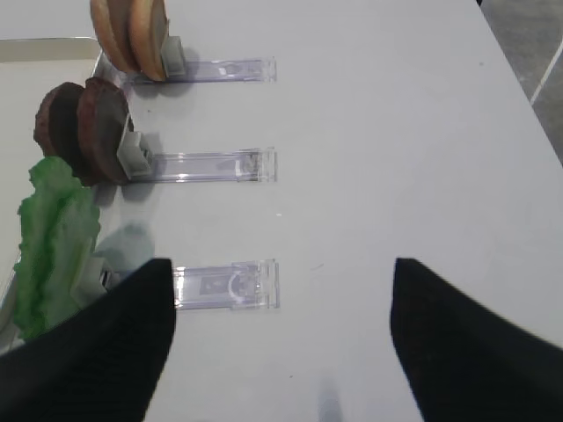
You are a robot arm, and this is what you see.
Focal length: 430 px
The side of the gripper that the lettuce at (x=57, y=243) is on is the left.
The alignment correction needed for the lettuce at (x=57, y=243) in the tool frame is 4.8 inches left and 1.6 inches down.
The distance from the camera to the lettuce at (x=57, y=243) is 9.2 inches.
